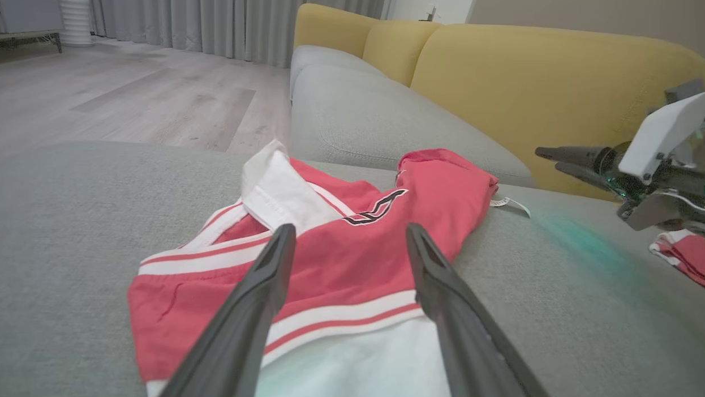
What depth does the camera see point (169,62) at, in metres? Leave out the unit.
2.360
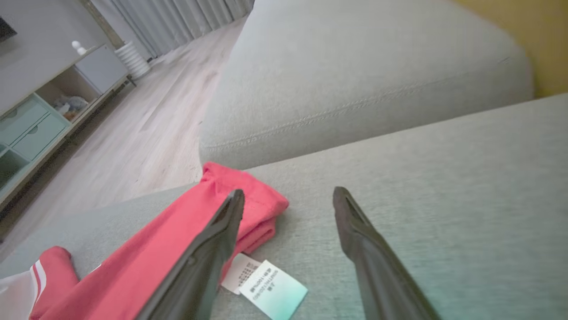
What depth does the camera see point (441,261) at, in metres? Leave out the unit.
0.119
